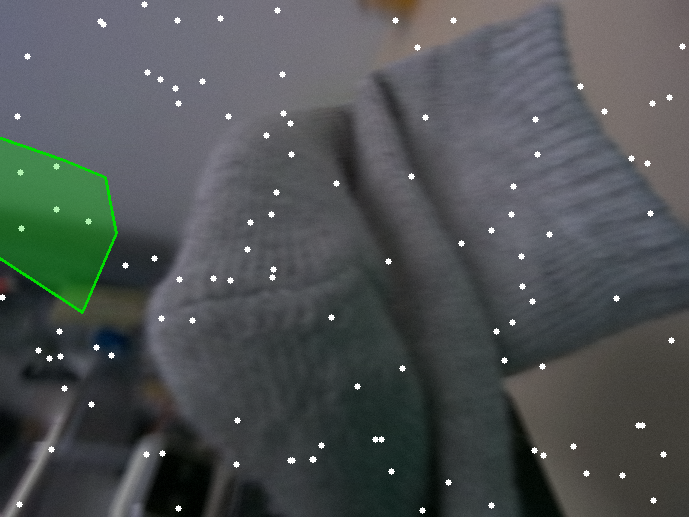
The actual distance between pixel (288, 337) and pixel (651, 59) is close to 20 centimeters.
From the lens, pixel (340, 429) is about 7 centimeters away.
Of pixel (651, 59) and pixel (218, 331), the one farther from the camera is pixel (651, 59).
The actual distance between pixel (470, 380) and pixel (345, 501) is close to 3 centimeters.
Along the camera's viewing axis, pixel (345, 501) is 7 centimeters out.
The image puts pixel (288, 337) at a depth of 7 centimeters.
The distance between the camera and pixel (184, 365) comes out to 7 centimeters.
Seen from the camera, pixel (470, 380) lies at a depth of 8 centimeters.
